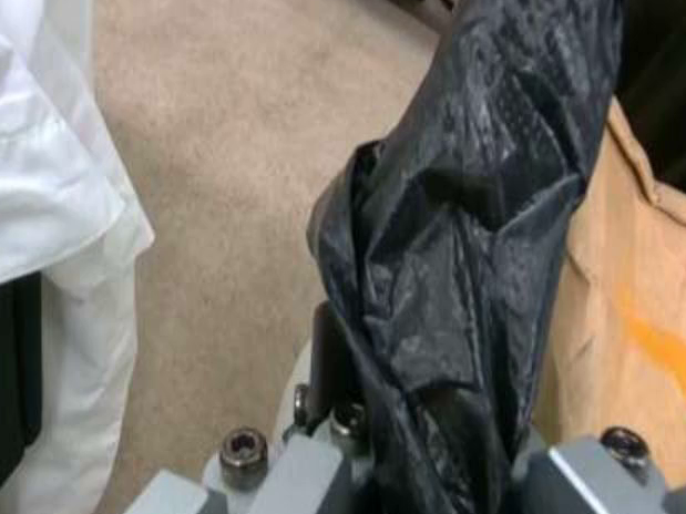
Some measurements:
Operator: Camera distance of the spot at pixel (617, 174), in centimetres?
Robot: 14.5 cm
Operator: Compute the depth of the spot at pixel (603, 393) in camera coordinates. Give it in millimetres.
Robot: 127 mm
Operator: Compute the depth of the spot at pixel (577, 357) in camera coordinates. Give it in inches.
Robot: 5.1 in
